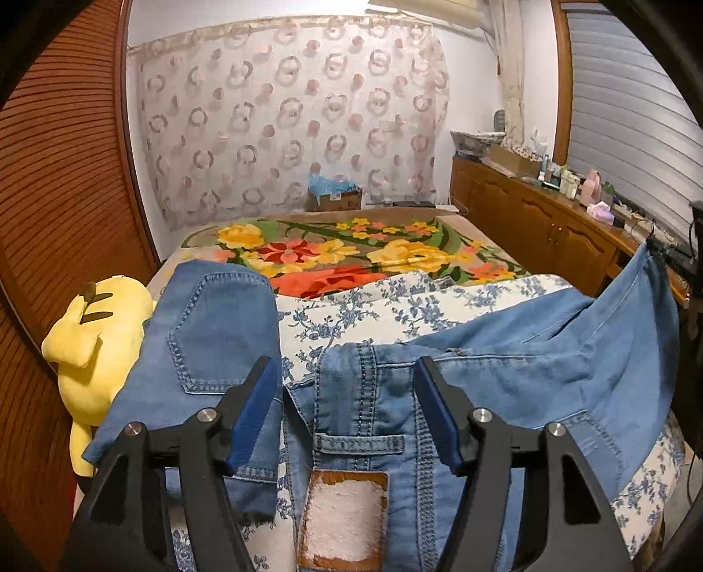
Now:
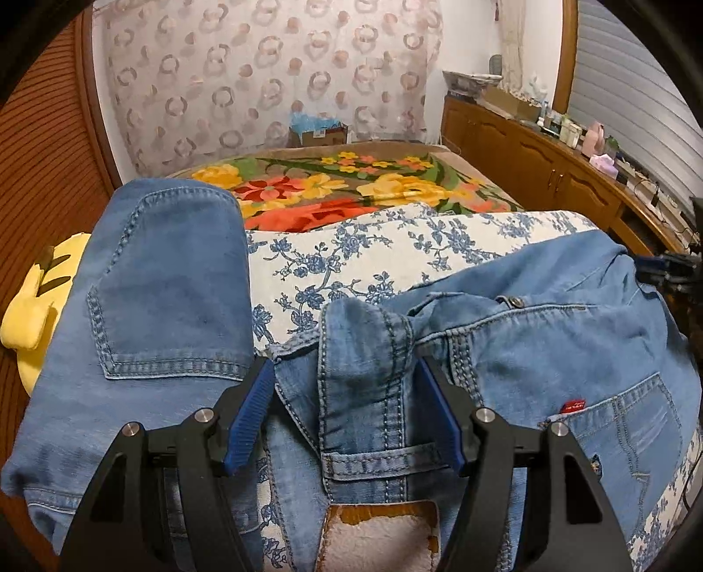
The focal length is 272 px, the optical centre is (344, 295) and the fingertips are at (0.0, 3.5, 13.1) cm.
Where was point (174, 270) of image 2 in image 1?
[229, 329]
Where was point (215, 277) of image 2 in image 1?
[257, 336]
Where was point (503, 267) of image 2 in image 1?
[455, 333]
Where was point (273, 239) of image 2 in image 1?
[294, 310]
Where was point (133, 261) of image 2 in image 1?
[199, 320]
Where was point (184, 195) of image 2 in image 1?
[235, 278]
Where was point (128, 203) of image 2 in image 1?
[191, 277]
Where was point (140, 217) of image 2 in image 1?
[203, 290]
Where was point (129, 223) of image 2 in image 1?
[195, 292]
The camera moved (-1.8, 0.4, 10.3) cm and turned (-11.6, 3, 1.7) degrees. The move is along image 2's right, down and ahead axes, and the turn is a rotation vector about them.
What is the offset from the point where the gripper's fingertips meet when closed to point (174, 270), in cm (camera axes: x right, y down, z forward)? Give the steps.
Same point in image 1: (229, 329)
Lens distortion: too large to triangulate
Depth: about 14.7 cm
Right of the camera: about -10.7 cm
Down from the camera: about -1.6 cm
From the fingertips = (right, down, depth) - fingertips = (-10.7, -1.6, 14.7) - (0.0, 3.5, 13.1) = (-10.7, -5.1, 1.6) cm
Between the fingers? no
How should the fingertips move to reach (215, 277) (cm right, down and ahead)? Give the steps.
Same point in image 1: (257, 336)
Lens distortion: too large to triangulate
Depth: about 15.5 cm
Right of the camera: about -8.0 cm
Down from the camera: about -1.1 cm
From the fingertips = (right, down, depth) - fingertips = (-8.0, -1.1, 15.5) - (0.0, 3.5, 13.1) = (-8.0, -4.6, 2.4) cm
Between the fingers? no
